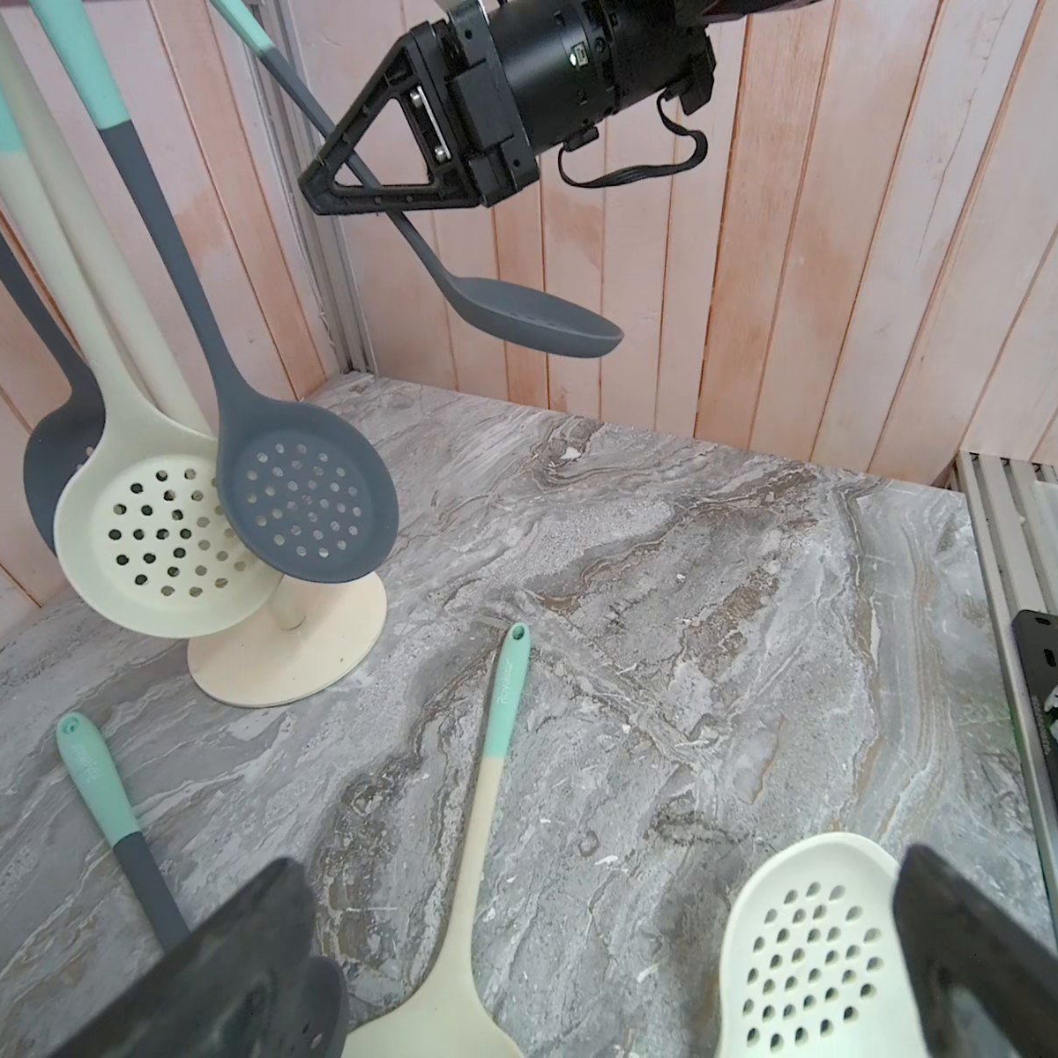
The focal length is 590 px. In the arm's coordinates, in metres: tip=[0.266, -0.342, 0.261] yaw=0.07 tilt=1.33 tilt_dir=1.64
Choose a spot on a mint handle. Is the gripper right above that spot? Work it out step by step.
Mint handle: pixel (81, 743)
Going straight down, the gripper lands: below the picture
Gap right in the picture: about -0.326 m
Gap up in the picture: about 0.160 m
Picture right, in the arm's axes = (cos(yaw), sin(yaw)) = (cos(0.07), sin(0.07)) = (0.998, 0.070)
Picture up, in the arm's axes = (-sin(yaw), cos(yaw)) = (-0.070, 0.998)
Move = gap right * picture right + gap up * picture up = -0.326 * (0.998, 0.070) + 0.160 * (-0.070, 0.998) = (-0.337, 0.137) m
Target = tip + move = (0.266, -0.342) + (-0.337, 0.137) = (-0.071, -0.205) m
Distance to move = sqrt((-0.337)^2 + 0.137^2) = 0.364 m
Lined up (within 0.02 m)? 0.364 >= 0.02, so no
